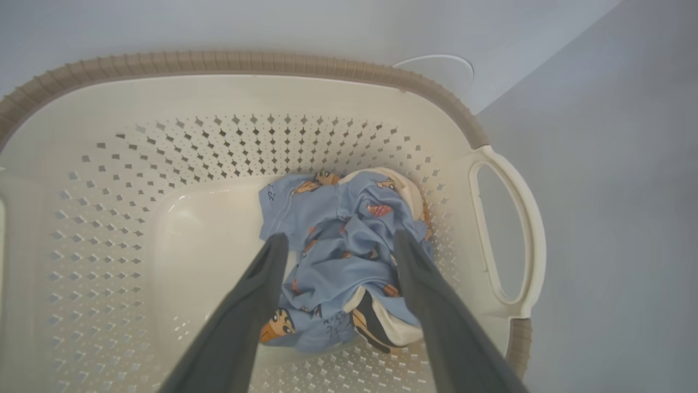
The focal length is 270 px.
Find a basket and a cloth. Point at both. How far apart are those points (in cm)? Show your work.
Basket: pixel (151, 137), depth ~ 17.9 cm
Cloth: pixel (340, 216), depth ~ 20.1 cm
Difference in the image plane ~ 13.9 cm
Depth difference = 20.1 - 17.9 = 2.2 cm
Total distance = sqrt(difference in the image plane**2 + depth difference**2) = sqrt(13.9**2 + 2.2**2) = 14.1 cm
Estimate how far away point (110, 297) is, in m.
0.180
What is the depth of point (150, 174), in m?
0.209
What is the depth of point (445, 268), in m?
0.220
